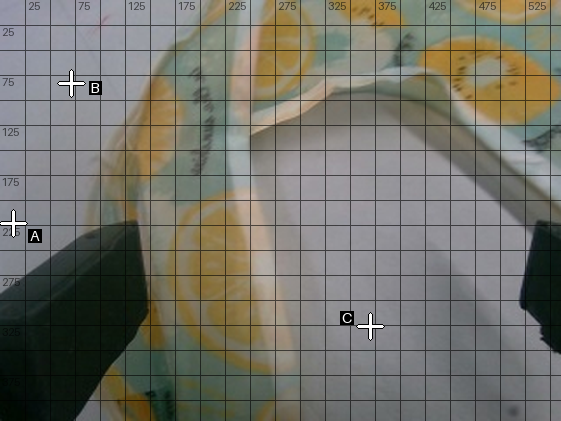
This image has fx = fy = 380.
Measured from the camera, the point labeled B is 166 mm away.
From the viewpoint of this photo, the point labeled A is 142 mm away.
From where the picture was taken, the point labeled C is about 114 mm away.
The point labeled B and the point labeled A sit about 65 mm from each other.
